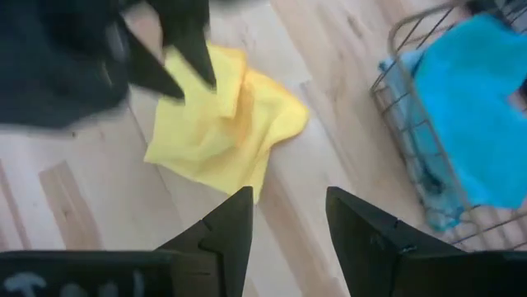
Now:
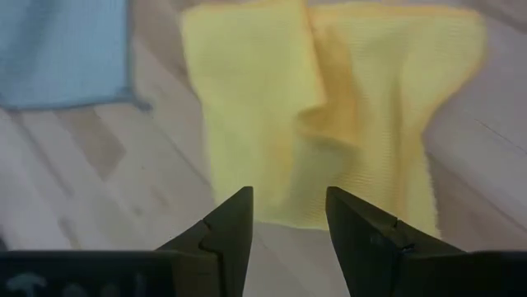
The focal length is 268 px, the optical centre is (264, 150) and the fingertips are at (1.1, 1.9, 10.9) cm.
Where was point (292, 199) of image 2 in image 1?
[197, 159]
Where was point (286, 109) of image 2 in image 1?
[214, 112]
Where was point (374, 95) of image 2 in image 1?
[257, 125]
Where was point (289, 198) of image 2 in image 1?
[196, 158]
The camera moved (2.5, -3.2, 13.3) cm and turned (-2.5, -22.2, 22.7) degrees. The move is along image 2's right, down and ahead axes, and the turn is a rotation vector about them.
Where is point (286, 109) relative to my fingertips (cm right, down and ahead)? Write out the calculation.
Match in image 1: (214, 112)
Lens distortion: small, but there's too little parallax to triangulate reliably
Estimated depth ≈ 16.2 cm
Right of the camera = (x - centre x) * depth / focal length = (286 - 264) * 16.2 / 268 = 1.3 cm
Down from the camera = (y - centre y) * depth / focal length = (109 - 150) * 16.2 / 268 = -2.5 cm
From the fingertips = (right, down, depth) - fingertips = (1.3, -2.5, 16.2) - (1.1, 1.9, 10.9) = (0.2, -4.4, 5.3) cm
Would the fingertips close on that exact spot? no
